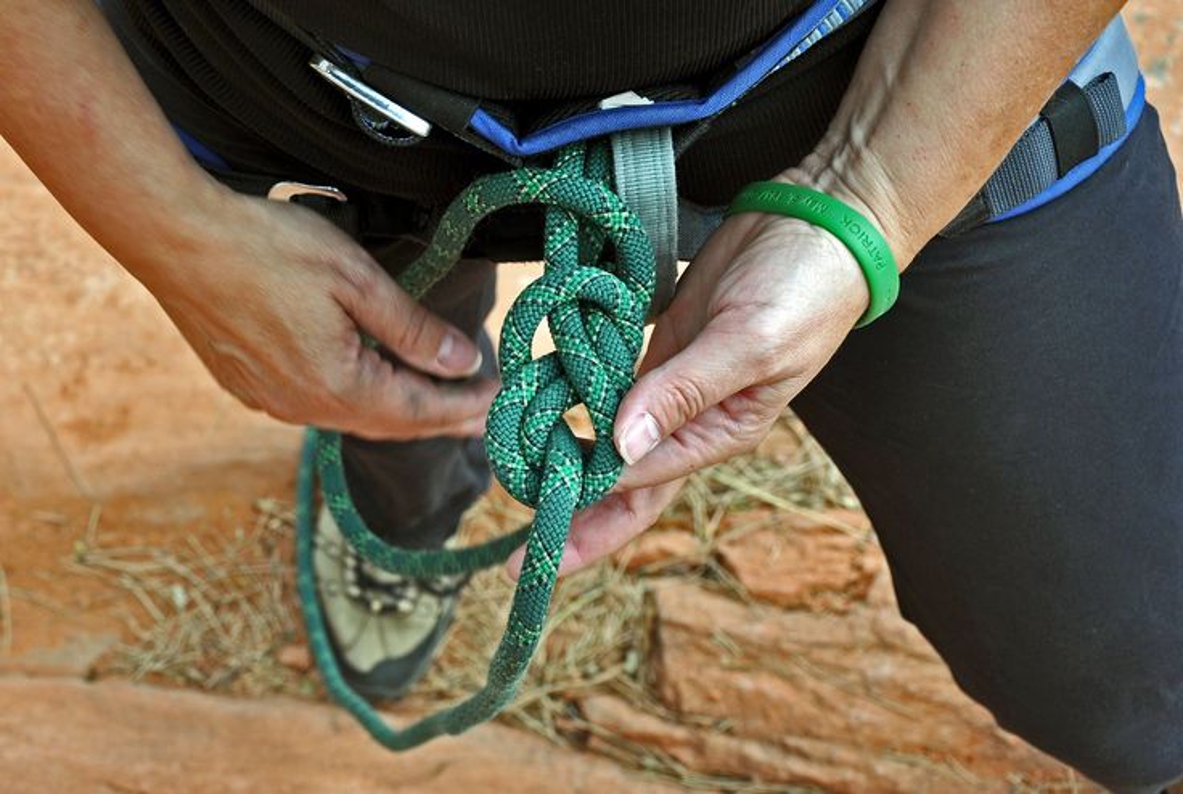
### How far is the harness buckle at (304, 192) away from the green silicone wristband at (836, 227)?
Approx. 26.1 cm.

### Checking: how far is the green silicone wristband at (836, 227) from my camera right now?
Approx. 80.2 cm.

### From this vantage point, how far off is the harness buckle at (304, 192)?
Approx. 90.6 cm.

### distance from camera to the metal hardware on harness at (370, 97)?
Approx. 81.1 cm.

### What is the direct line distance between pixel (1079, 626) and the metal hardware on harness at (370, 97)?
Approx. 42.7 cm.

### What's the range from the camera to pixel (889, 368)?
Approx. 91.8 cm.

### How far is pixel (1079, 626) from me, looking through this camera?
Approx. 93.5 cm.

